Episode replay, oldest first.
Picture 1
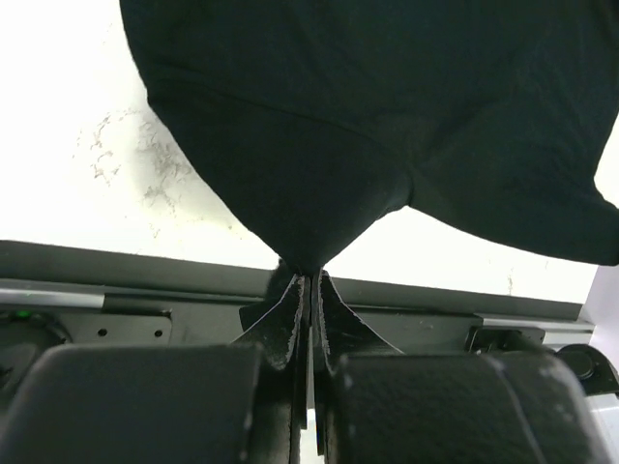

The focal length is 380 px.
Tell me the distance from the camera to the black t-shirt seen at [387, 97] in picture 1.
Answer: around 0.355 m
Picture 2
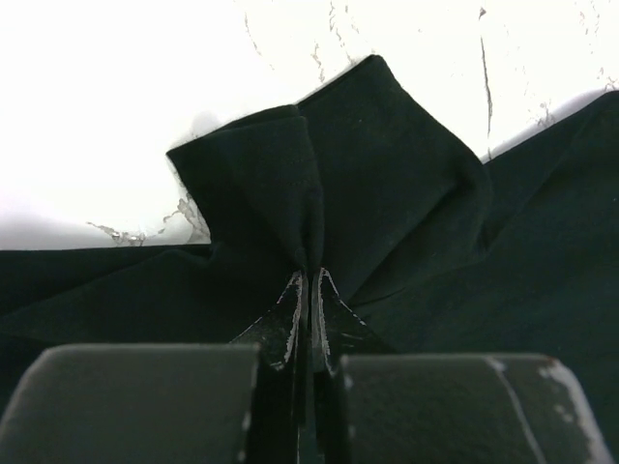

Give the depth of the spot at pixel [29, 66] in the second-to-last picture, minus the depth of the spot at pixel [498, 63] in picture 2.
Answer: 0.035 m
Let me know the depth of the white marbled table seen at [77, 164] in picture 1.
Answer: around 0.259 m
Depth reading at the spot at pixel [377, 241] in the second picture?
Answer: around 0.178 m
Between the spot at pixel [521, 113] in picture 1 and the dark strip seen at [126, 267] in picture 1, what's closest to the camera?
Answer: the dark strip seen at [126, 267] in picture 1
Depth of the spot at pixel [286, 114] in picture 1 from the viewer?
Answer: around 0.313 m
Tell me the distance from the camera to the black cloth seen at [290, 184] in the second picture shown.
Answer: around 0.160 m
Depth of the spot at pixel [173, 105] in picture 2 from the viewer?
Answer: around 0.159 m
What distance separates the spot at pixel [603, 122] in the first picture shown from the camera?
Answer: around 0.567 m
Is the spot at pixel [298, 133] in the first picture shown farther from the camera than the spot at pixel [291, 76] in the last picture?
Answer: yep
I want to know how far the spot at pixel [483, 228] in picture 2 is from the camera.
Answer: around 0.203 m
